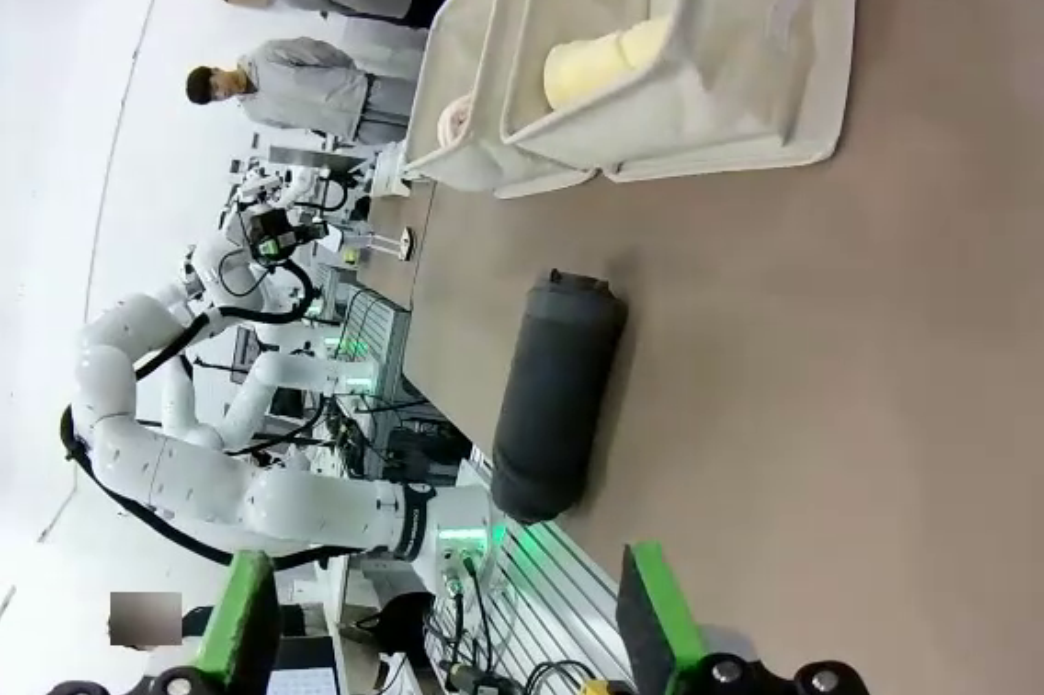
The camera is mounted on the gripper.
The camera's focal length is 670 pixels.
Q: Is the grey towel more than 0.04 metres in width? (Y/N)
A: Y
Q: length the grey towel please
A: Around 0.210 metres
Q: For the grey towel and the basket, whose distance to the camera is larger?
A: The grey towel
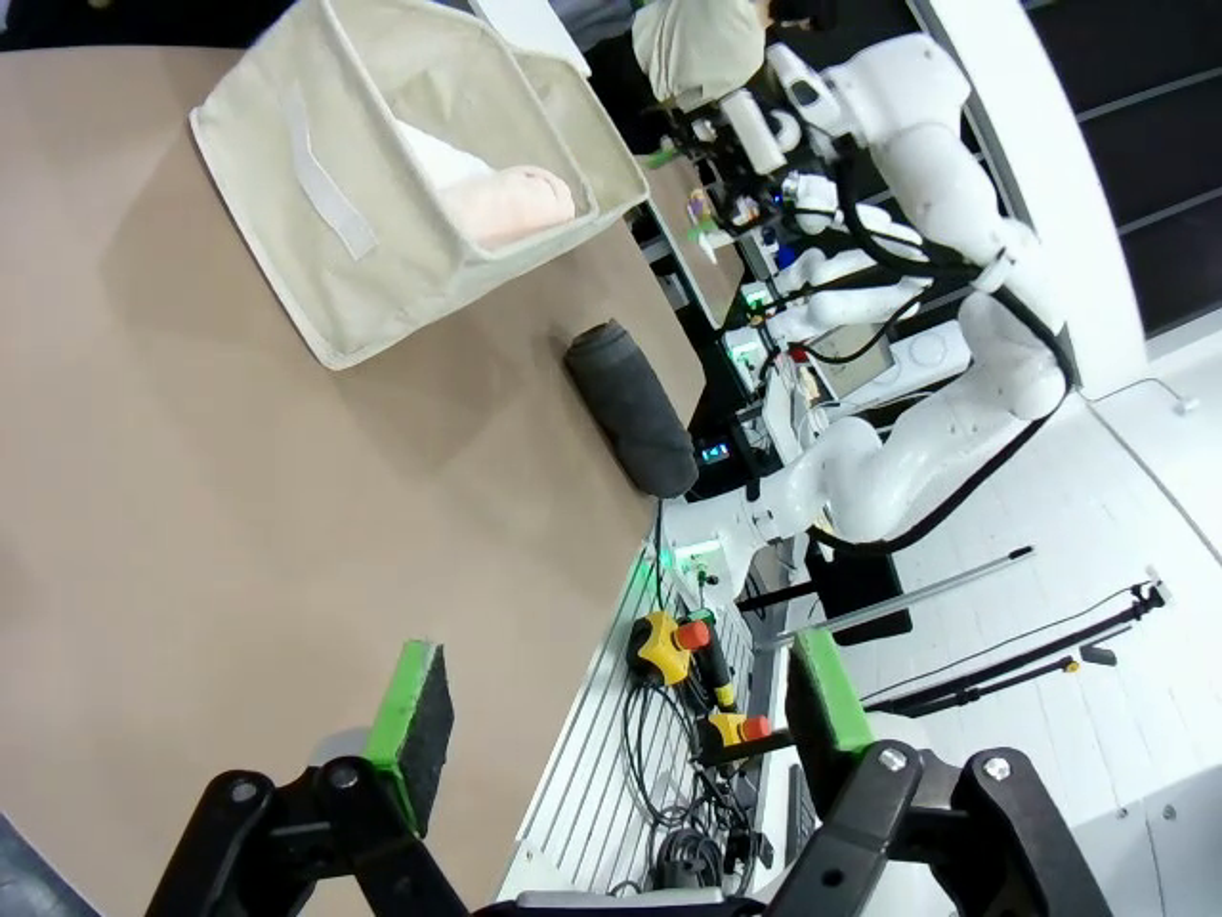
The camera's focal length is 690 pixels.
Q: Is the dark grey towel at (629,405) more than 0.04 metres in width? (Y/N)
A: Y
Q: length the dark grey towel at (629,405) please
A: Around 0.207 metres
Q: For the dark grey towel at (629,405) and the pale towel at (499,191), whose distance to the camera is larger?
A: The dark grey towel
